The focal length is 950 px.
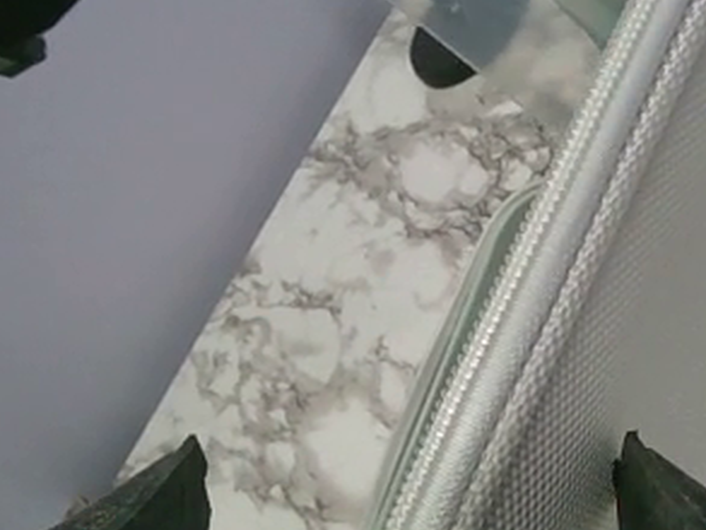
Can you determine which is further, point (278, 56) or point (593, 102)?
point (278, 56)

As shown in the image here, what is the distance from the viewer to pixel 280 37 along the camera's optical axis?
89.2 cm

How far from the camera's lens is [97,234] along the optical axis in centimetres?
84.1

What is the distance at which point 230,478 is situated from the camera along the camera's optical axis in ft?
2.361

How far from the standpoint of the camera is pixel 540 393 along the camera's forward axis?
0.121m

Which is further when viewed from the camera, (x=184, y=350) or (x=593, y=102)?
(x=184, y=350)

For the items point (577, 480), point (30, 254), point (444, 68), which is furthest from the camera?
point (30, 254)

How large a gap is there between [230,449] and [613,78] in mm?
646

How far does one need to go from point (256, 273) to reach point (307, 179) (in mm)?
96

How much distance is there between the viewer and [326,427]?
2.169 feet

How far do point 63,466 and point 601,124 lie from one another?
0.816m

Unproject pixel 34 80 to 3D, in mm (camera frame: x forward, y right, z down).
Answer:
(794, -251, -145)

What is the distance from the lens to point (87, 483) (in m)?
0.877

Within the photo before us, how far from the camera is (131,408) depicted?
885 millimetres

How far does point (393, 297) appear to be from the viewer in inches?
26.74

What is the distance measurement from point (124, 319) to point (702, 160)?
77.2 cm

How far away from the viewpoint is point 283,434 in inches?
27.45

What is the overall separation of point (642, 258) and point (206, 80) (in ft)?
2.522

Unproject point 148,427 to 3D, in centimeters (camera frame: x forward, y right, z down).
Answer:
(85.5, -18.1, 14.6)

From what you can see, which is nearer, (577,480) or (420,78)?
(577,480)

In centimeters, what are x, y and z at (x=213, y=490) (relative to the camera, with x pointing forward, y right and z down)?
(72.9, -10.6, 17.3)

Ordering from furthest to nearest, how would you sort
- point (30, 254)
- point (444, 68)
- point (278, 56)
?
1. point (278, 56)
2. point (30, 254)
3. point (444, 68)

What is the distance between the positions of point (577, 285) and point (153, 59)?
761mm
